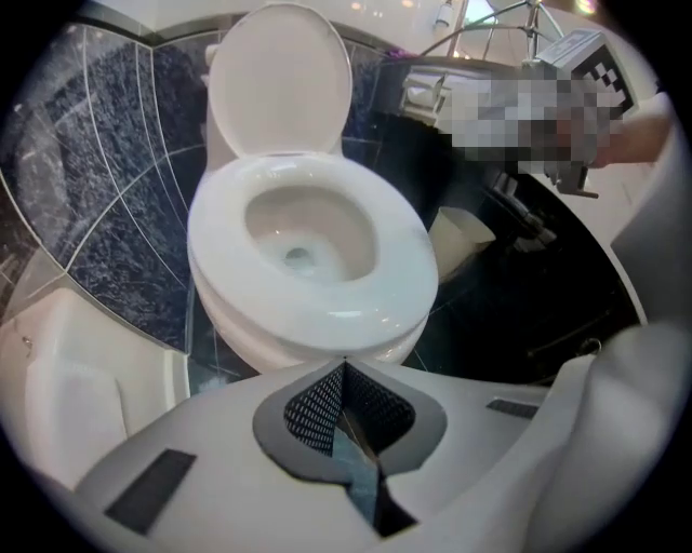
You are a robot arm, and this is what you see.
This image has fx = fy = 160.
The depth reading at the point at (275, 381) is 7 cm.
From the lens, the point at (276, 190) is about 34 cm away.
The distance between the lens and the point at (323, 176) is 35 cm.
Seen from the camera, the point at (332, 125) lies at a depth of 35 cm.
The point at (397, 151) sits 72 cm from the camera.
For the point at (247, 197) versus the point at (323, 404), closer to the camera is the point at (323, 404).
